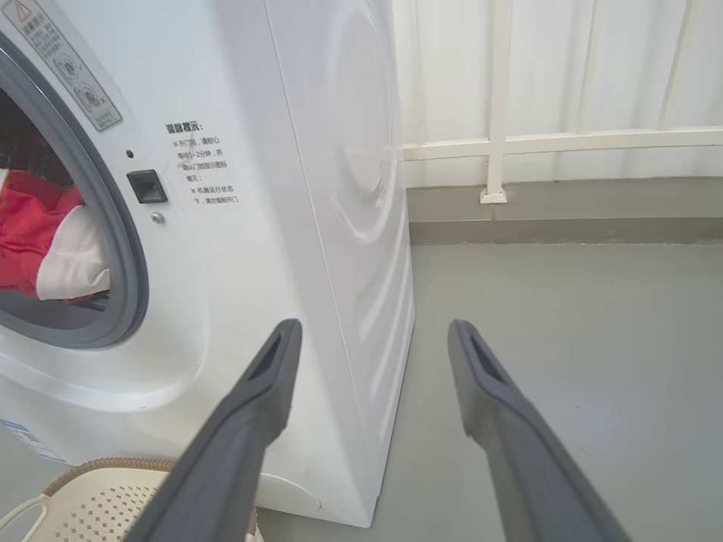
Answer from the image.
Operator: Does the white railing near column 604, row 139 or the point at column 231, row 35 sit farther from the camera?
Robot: That would be the white railing near column 604, row 139.
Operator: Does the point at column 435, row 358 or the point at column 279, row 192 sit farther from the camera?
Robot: That would be the point at column 435, row 358.
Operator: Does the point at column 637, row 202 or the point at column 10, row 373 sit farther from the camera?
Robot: That would be the point at column 637, row 202.
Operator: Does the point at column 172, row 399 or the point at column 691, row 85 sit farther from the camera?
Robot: That would be the point at column 691, row 85.
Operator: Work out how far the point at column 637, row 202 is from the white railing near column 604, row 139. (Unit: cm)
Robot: approx 17.8 centimeters
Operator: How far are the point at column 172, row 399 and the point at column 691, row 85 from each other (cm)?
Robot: Just about 115.7 centimeters.
